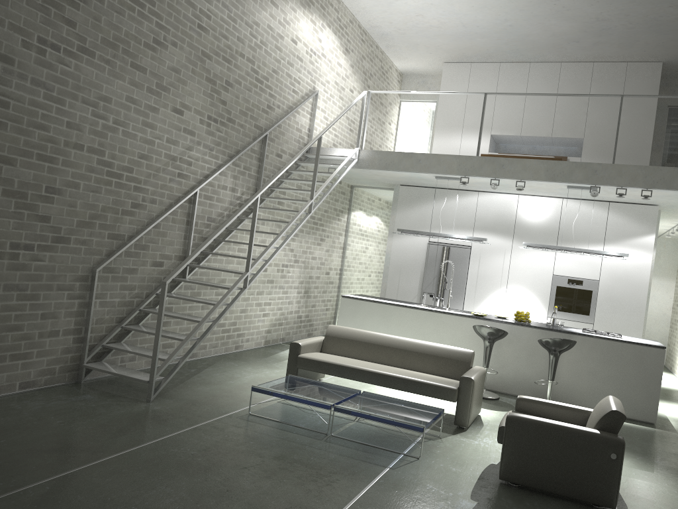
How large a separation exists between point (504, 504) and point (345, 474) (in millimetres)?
1135

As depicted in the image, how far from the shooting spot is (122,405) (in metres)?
5.23

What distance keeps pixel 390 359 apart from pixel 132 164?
11.7 feet

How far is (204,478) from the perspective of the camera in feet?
12.7

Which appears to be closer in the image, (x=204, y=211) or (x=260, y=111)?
(x=204, y=211)

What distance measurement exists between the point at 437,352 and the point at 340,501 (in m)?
3.12

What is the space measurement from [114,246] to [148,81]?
1766mm

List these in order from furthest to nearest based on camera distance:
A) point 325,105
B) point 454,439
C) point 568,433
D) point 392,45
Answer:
point 392,45 → point 325,105 → point 454,439 → point 568,433

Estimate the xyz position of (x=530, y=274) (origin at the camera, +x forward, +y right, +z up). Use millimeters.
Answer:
(9754, 3184, -324)

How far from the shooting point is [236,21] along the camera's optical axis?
7.50 m

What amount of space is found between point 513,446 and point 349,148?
7.86m

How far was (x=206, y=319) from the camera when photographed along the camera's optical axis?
20.0 ft

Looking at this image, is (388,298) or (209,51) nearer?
(209,51)

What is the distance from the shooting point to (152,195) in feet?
21.2

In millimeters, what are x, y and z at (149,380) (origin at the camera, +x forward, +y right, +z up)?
(5438, -1757, -1162)

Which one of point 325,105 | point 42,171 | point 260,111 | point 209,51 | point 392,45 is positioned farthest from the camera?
point 392,45

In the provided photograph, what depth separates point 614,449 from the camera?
4208mm

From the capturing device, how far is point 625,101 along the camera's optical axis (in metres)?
11.3

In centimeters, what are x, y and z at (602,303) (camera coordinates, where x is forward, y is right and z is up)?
(932, 419, -78)

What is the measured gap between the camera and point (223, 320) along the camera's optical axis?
805 cm

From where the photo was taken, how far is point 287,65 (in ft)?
29.0

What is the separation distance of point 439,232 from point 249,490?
23.8ft
